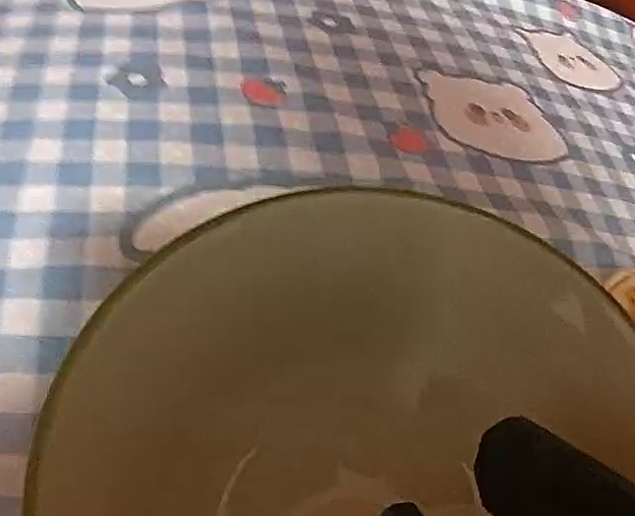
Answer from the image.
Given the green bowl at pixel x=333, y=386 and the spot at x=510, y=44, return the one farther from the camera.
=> Checking the green bowl at pixel x=333, y=386 against the spot at x=510, y=44, the farther from the camera turns out to be the spot at x=510, y=44.
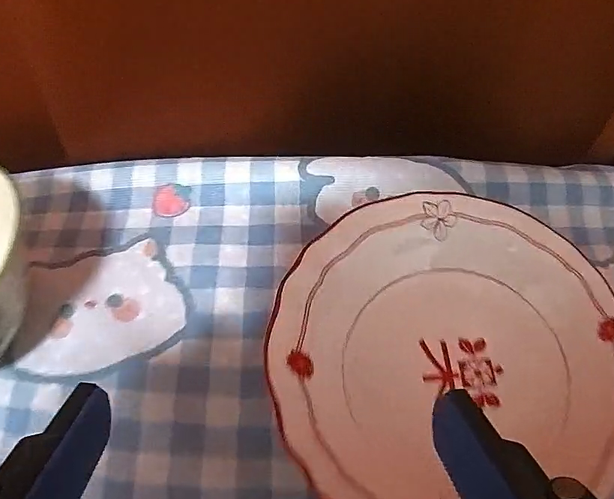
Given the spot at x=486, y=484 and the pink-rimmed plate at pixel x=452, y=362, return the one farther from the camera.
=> Checking the spot at x=486, y=484 against the pink-rimmed plate at pixel x=452, y=362, the farther from the camera turns out to be the pink-rimmed plate at pixel x=452, y=362.
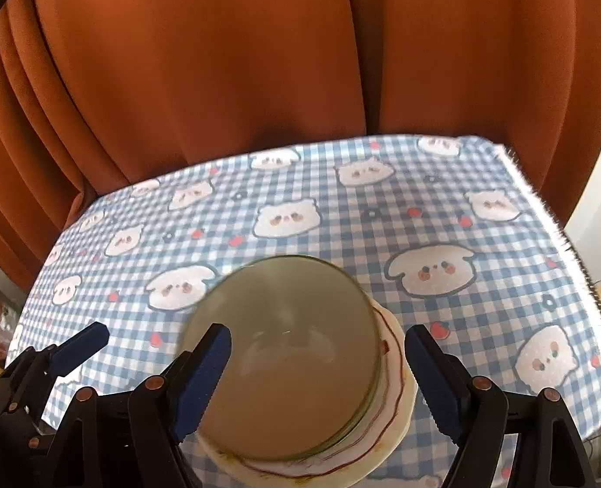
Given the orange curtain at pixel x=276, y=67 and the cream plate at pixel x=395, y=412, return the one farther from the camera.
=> Checking the orange curtain at pixel x=276, y=67 against the cream plate at pixel x=395, y=412, the farther from the camera turns out to be the orange curtain.
